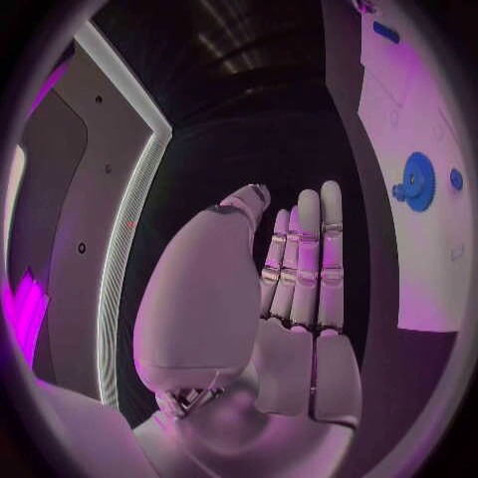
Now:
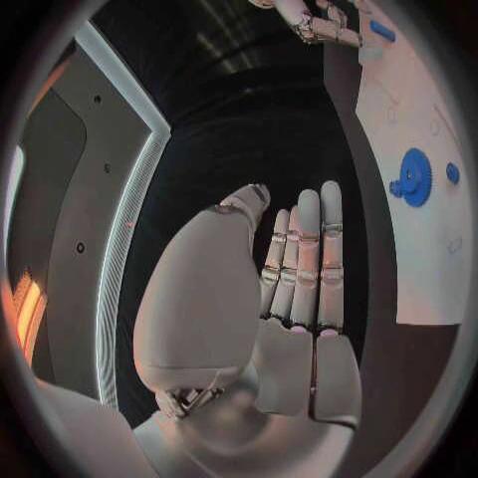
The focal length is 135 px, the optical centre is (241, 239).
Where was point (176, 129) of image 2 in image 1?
[177, 130]
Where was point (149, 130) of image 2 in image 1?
[151, 131]
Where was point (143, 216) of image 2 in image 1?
[144, 217]
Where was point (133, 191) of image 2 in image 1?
[134, 192]
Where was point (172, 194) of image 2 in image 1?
[173, 195]
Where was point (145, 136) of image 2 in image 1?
[147, 137]
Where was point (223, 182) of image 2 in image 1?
[224, 183]
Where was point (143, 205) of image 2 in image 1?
[144, 206]
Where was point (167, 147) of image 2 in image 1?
[168, 148]
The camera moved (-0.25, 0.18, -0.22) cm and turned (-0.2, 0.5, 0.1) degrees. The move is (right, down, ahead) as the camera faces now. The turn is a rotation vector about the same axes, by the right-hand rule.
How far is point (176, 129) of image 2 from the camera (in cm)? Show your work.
Same point in image 1: (177, 130)
Lens distortion: too large to triangulate
Depth ≈ 129.0 cm
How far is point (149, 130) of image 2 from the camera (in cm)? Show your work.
Same point in image 1: (151, 131)
Lens distortion: too large to triangulate
Depth ≈ 119.3 cm
